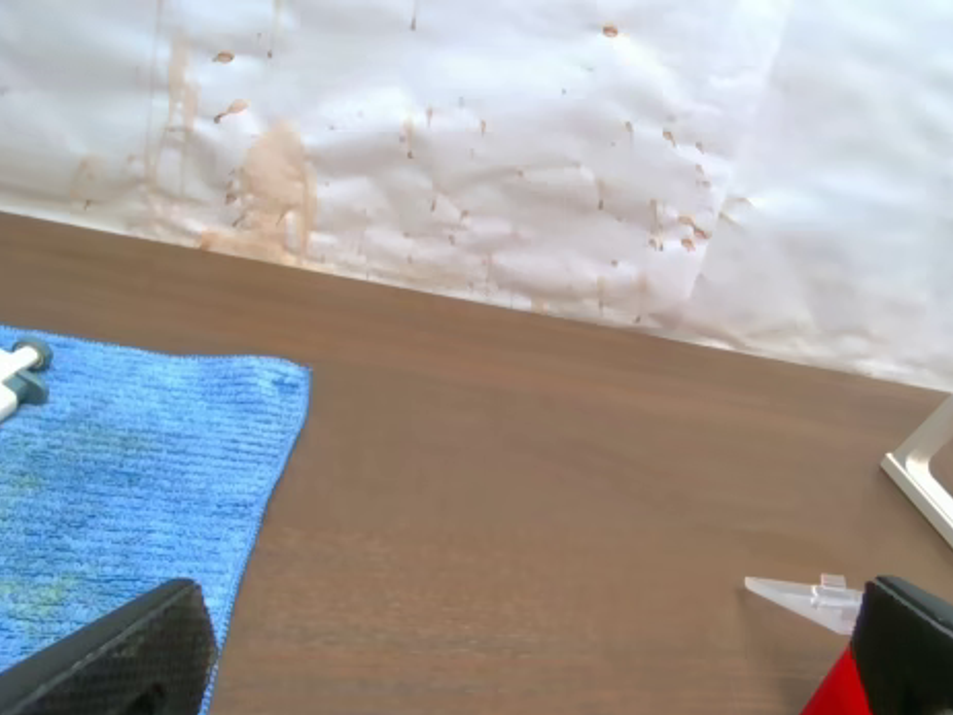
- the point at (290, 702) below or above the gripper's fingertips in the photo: below
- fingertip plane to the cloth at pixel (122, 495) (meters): 0.174
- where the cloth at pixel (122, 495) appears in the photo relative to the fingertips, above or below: above
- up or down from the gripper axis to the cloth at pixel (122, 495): down
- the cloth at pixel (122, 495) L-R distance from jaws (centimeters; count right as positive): -20.0
